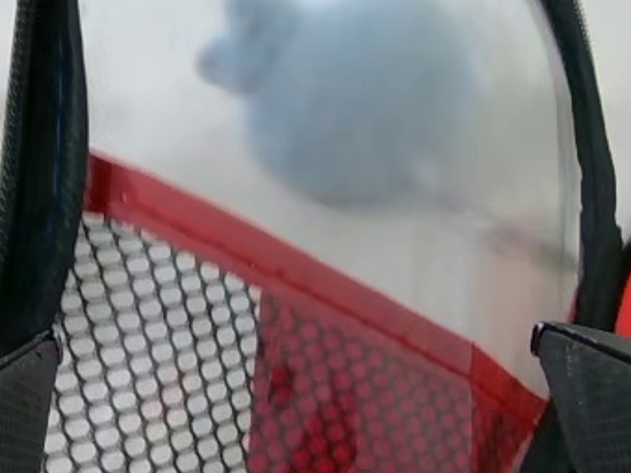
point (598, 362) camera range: 9.3 cm
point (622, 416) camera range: 8.6 cm
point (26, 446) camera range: 8.2 cm
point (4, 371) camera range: 7.6 cm
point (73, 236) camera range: 9.9 cm
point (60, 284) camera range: 9.9 cm
